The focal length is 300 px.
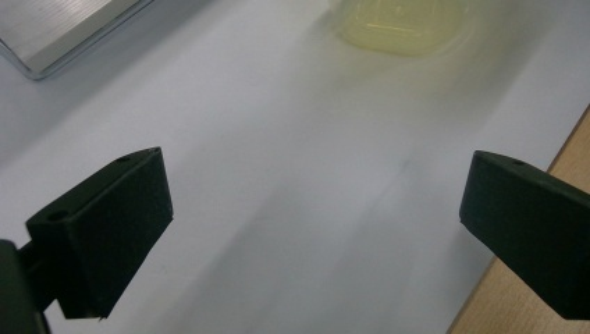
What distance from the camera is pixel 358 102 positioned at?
0.482ft

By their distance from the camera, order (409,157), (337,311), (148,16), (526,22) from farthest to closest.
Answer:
(148,16) > (526,22) > (409,157) > (337,311)

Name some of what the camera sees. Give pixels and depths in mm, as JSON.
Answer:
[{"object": "tub", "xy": [400, 24], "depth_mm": 167}]

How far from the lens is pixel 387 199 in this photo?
0.401 feet

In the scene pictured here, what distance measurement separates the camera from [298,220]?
0.123 m

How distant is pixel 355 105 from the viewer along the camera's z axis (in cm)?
14.6

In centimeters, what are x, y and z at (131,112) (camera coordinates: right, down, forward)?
(-8.9, -3.0, 16.4)

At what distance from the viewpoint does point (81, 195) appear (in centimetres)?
6.0

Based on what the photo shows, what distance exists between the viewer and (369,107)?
14.5cm

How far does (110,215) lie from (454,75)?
0.154m

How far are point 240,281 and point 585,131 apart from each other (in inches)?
6.12

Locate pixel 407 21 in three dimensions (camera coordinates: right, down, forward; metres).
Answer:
(0.064, -0.081, 0.168)

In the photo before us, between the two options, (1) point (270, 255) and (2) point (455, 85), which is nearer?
(1) point (270, 255)

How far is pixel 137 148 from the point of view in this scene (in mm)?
151

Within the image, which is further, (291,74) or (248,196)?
(291,74)

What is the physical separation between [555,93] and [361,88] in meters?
0.087

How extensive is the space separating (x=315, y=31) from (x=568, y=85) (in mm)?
126

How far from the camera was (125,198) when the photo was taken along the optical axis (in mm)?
67
